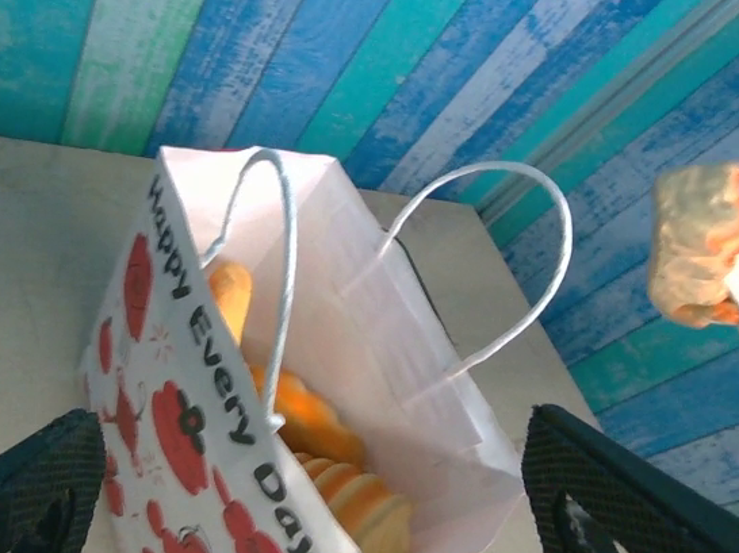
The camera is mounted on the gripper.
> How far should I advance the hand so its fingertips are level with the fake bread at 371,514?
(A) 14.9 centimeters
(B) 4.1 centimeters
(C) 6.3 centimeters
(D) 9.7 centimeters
D
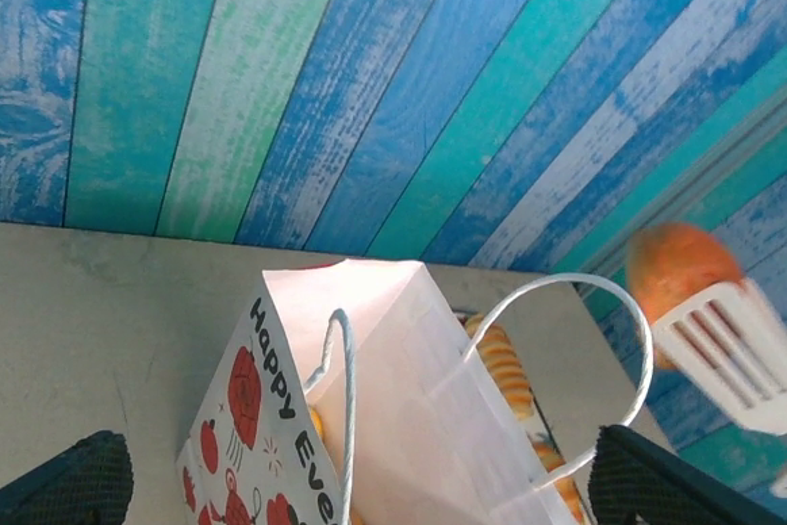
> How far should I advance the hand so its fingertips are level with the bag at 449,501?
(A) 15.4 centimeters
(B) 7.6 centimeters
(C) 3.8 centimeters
A
